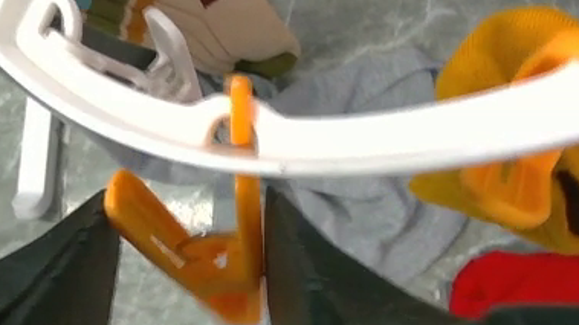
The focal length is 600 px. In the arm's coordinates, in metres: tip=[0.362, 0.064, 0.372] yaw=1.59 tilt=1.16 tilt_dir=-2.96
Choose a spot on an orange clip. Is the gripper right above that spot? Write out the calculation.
Orange clip: pixel (217, 267)
Going straight down, the gripper lands at: (188, 202)
Error right in the image ≈ 0.010 m
Error up in the image ≈ -0.016 m
Image right, in the arm's axes = (cos(yaw), sin(yaw)) = (cos(1.59), sin(1.59)) = (-0.019, 1.000)
Image up, in the arm's axes = (-sin(yaw), cos(yaw)) = (-1.000, -0.019)
Move = error right × image right + error up × image up = 0.010 × (-0.019, 1.000) + (-0.016) × (-1.000, -0.019) = (0.016, 0.010) m
Target = tip + move = (0.362, 0.064) + (0.016, 0.010) = (0.378, 0.074) m
Length of the move = √(0.016² + 0.010²) = 0.019 m
Lined up (within 0.02 m)? 0.019 < 0.02, so yes
